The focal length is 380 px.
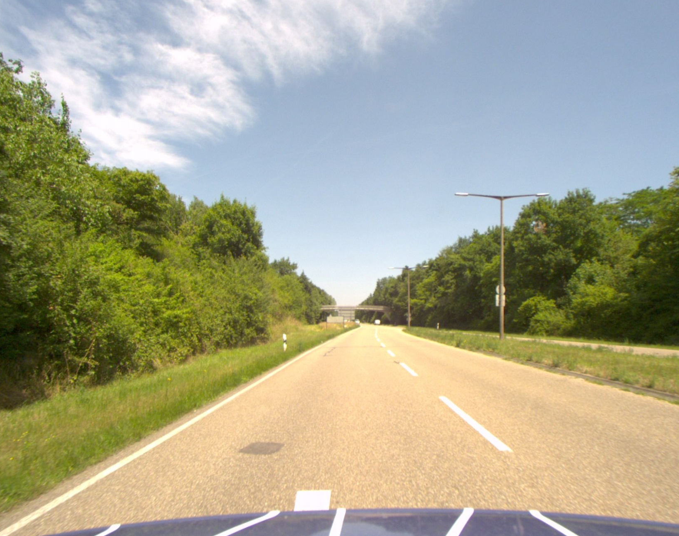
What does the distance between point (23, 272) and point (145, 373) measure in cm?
560

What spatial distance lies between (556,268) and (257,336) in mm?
36933

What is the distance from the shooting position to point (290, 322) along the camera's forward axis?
4567cm

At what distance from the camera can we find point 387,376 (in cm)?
1075

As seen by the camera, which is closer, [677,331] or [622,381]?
[622,381]

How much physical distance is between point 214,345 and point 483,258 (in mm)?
44737

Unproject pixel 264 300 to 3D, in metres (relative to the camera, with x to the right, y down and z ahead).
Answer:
(-4.94, 2.30, 24.78)

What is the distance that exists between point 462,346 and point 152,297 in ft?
49.7

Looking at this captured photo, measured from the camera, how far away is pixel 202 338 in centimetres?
1765

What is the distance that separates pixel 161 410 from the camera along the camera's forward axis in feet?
22.1

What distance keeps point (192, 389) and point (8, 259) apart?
4410mm

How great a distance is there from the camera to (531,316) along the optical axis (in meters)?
39.9

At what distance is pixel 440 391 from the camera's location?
8.38 m

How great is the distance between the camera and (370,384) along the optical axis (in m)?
9.54

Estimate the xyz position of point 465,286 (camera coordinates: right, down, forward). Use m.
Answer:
(19.40, 3.12, 57.86)

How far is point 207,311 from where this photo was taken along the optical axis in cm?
1876

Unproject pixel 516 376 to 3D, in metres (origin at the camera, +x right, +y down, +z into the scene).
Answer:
(5.00, 3.11, 10.28)

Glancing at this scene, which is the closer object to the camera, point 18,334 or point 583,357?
point 18,334

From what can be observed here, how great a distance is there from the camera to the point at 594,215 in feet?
130

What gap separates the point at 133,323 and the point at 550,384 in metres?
11.7

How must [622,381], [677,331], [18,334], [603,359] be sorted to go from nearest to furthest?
[622,381], [18,334], [603,359], [677,331]

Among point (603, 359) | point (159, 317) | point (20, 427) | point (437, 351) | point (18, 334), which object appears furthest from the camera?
point (437, 351)

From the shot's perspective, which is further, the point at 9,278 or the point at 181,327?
the point at 181,327
